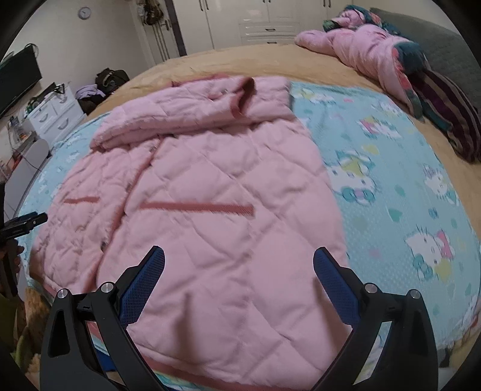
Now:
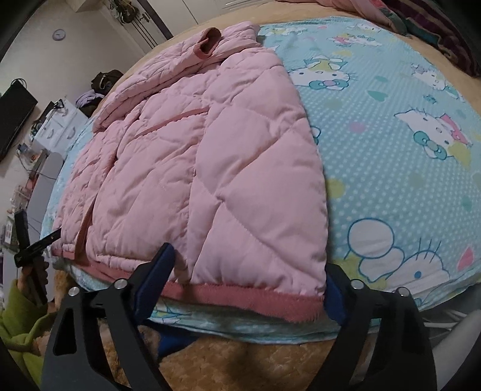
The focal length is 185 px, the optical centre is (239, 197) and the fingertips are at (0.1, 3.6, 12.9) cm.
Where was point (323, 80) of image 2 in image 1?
[353, 188]
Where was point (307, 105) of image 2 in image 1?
[340, 222]
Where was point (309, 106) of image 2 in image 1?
[341, 223]
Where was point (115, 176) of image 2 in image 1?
[132, 250]
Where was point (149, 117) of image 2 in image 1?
[171, 178]
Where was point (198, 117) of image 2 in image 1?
[244, 222]
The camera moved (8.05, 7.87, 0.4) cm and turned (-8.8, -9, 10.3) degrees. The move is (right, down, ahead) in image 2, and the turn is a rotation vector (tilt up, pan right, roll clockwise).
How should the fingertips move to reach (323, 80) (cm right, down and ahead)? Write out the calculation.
Same point in image 1: (353, 188)
Lens distortion: large, but it has little effect on this depth
With the camera's turn undone = (353, 188) rotated by (8.8, 9, -10.3) degrees = (395, 130)
Parallax in x = 395 - 323 = 72 px
Pixels from centre = 395 - 239 = 156 px
Depth = (focal length * move right - pixels from centre * move ahead) / parallax = (185 * 8.05 - 156 * 0.4) / 72 = (1489.25 - 62.4) / 72 = 1426.85 / 72 = 19.8 cm
Right of the camera ≈ 11.6 cm
Down from the camera ≈ -16.2 cm
From the fingertips = (right, down, depth) - fingertips = (11.6, -16.2, 19.8) - (0.1, 3.6, 12.9) = (11.5, -19.8, 6.9) cm
Between the fingers? no
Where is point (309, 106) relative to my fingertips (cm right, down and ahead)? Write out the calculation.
Same point in image 1: (341, 223)
Lens distortion: too large to triangulate
Depth by eye ≈ 17.6 cm
Right of the camera ≈ 7.8 cm
Down from the camera ≈ -10.1 cm
From the fingertips = (right, down, depth) - fingertips = (7.8, -10.1, 17.6) - (0.1, 3.6, 12.9) = (7.7, -13.7, 4.7) cm
Between the fingers? no
